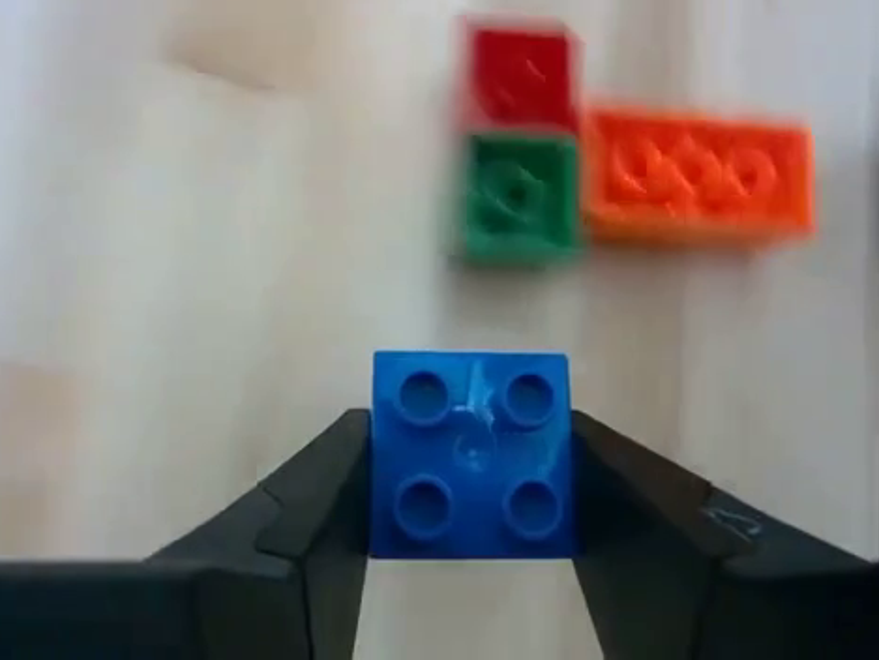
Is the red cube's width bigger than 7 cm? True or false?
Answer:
False
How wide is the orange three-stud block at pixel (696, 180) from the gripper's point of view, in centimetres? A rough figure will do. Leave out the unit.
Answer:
3
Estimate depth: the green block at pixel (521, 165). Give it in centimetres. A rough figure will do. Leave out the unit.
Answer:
16
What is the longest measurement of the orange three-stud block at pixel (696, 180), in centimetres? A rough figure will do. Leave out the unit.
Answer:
6
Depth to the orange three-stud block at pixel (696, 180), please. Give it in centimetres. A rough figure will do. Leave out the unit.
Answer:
16
